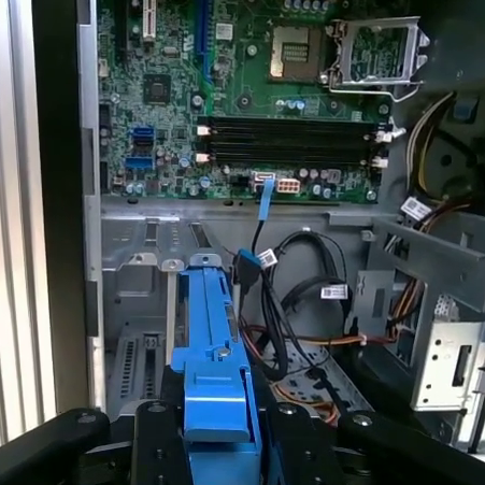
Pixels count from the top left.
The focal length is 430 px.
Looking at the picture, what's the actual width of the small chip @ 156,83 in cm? About 2.1 cm, judging by the image.
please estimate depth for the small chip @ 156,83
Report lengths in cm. Its depth is about 33.7 cm.
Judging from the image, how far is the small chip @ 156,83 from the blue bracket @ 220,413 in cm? approx 28.9 cm
